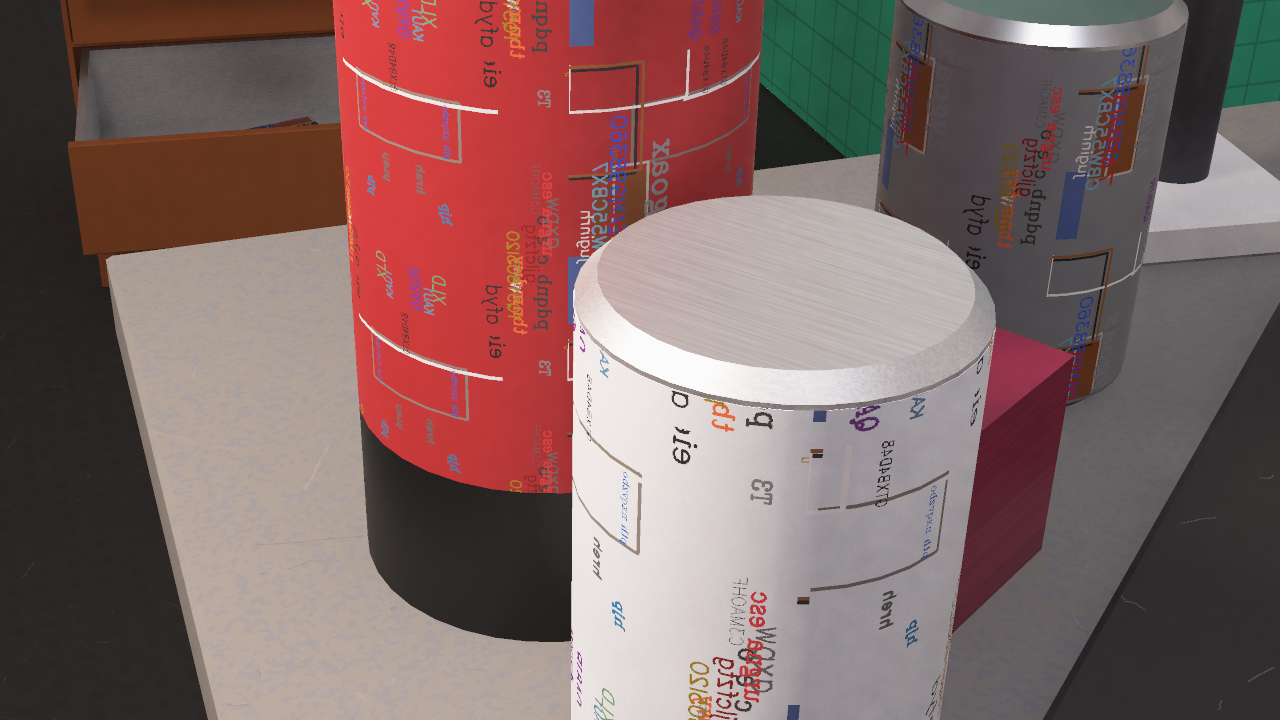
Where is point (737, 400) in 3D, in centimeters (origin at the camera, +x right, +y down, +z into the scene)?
(1.5, 0.6, 28.1)

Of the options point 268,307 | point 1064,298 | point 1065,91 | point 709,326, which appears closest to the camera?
point 709,326

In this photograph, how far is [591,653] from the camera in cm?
33.0

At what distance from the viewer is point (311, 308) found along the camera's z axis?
52.3 centimetres

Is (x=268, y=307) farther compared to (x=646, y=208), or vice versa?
(x=268, y=307)

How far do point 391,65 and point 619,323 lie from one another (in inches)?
3.08

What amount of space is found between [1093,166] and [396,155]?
188 millimetres

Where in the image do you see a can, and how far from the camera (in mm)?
(771,463), 285 mm

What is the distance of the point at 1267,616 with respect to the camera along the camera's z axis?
15.28 inches

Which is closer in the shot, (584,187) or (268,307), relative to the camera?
(584,187)

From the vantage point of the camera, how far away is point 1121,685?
36.7 cm

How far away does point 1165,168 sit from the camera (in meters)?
0.579

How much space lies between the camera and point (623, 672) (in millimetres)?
322

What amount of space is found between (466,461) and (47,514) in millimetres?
1220

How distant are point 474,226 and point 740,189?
0.058 meters

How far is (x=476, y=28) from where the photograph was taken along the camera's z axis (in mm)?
323

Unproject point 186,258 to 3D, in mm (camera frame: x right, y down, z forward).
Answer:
(-141, -32, 549)

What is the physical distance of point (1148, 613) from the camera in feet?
1.273
